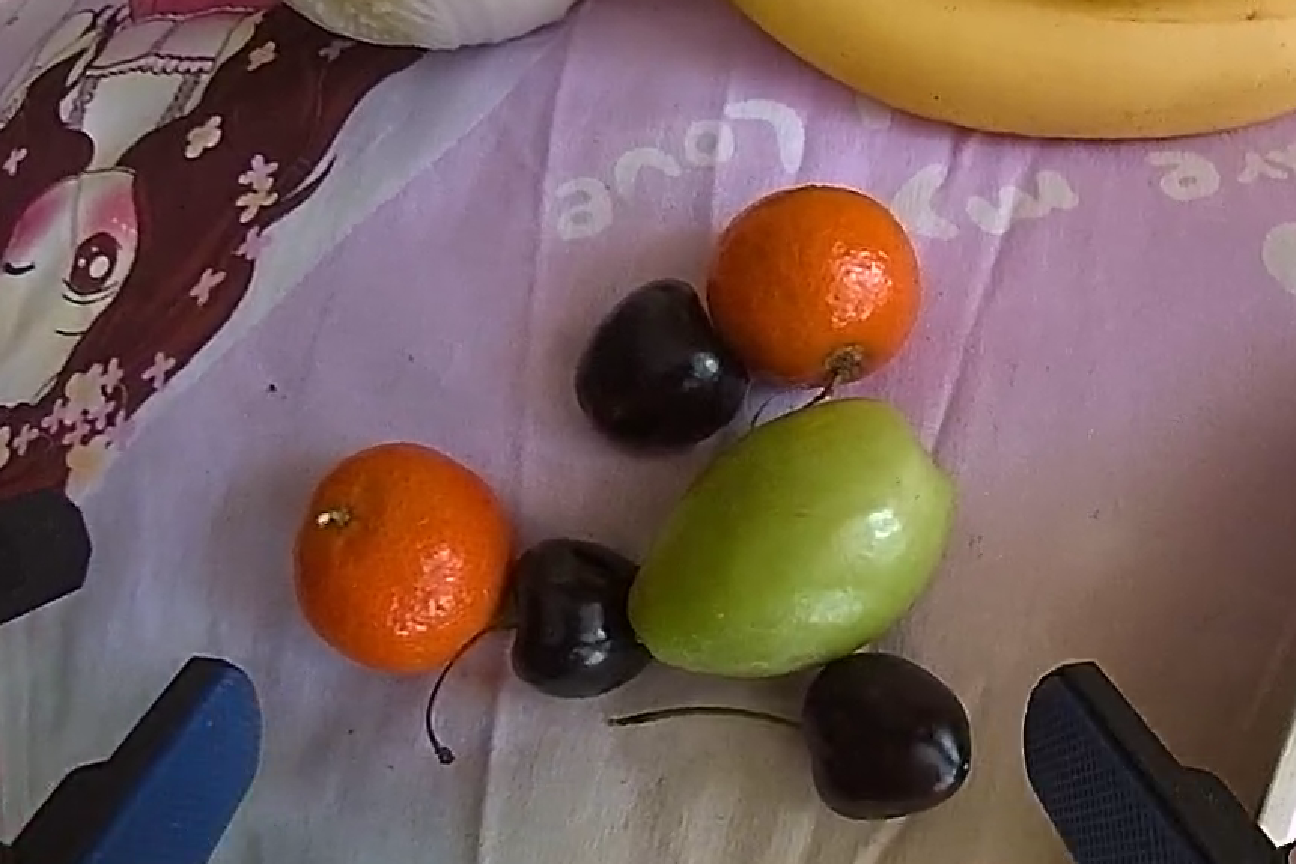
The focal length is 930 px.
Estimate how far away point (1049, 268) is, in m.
0.166
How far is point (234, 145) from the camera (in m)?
0.232
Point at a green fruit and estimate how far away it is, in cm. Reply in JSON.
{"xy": [806, 539], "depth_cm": 13.2}
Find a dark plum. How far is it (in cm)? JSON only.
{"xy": [655, 375], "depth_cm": 16.0}
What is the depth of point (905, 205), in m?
0.180
